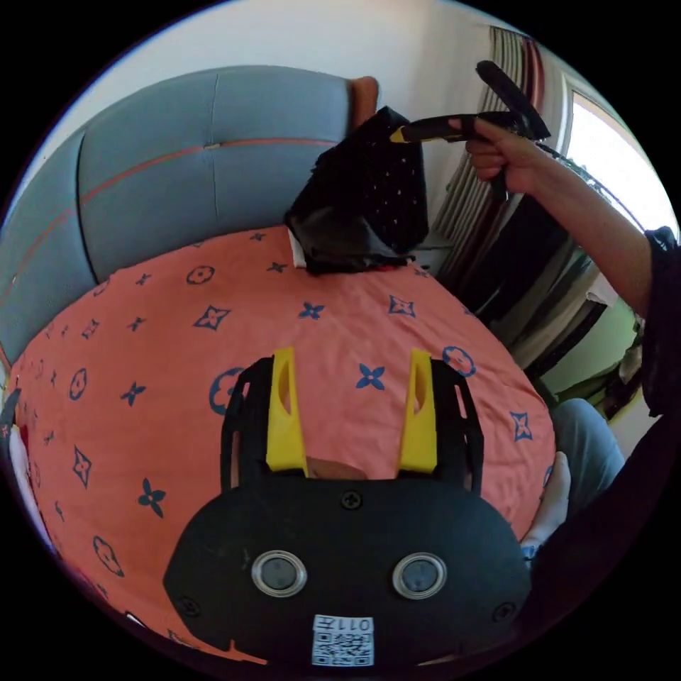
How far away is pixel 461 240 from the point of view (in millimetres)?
1318

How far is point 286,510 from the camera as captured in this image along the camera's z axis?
43mm

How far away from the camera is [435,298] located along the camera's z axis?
0.55 metres

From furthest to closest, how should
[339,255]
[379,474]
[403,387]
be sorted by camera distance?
[339,255] > [403,387] > [379,474]

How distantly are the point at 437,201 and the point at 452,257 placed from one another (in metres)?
0.48

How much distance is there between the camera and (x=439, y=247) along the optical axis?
0.97 m

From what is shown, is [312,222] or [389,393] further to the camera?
[312,222]

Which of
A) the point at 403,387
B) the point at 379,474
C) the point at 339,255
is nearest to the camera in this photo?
the point at 379,474

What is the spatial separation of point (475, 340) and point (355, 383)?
0.35 metres

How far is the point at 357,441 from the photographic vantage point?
27.0 cm

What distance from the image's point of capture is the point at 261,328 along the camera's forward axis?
378 millimetres

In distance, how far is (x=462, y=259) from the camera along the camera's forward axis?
54.88 inches

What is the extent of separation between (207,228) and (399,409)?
802 millimetres

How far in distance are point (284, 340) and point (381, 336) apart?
196 mm

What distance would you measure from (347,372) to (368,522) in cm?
30.3

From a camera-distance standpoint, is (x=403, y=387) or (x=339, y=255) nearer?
(x=403, y=387)

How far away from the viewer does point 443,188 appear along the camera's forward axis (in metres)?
1.14

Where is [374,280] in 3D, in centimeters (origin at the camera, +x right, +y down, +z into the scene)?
(8.2, -18.3, 54.0)

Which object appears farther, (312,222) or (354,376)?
(312,222)

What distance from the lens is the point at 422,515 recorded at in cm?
4.0

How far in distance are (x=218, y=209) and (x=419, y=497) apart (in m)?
0.83

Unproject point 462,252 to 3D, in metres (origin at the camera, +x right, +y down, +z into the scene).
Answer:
(0.969, -0.765, 1.361)

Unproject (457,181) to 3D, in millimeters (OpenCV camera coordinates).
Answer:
(837, -1209, 1028)
